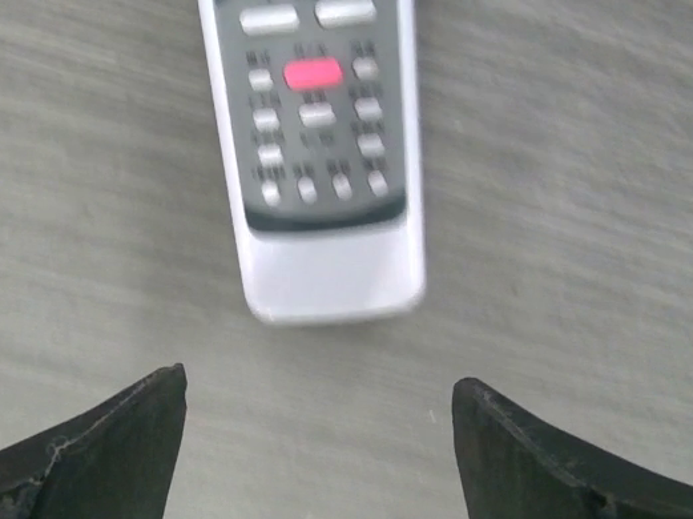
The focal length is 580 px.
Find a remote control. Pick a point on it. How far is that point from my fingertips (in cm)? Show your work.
Where the fingertips would meet: at (316, 386), depth ~ 14.9 cm
Remote control: at (310, 59), depth ~ 14.6 cm
Ahead = object depth - fingertip depth = 14.6 - 14.9 = -0.3 cm
Right of the fingertips ~ -0.1 cm
Down from the fingertips ~ -8.4 cm
Distance = sqrt(ahead**2 + right**2 + down**2) = sqrt((-0.3)**2 + (-0.1)**2 + (-8.4)**2) = 8.4 cm
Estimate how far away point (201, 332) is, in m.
0.19
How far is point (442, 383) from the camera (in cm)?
19.8
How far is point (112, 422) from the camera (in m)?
0.10
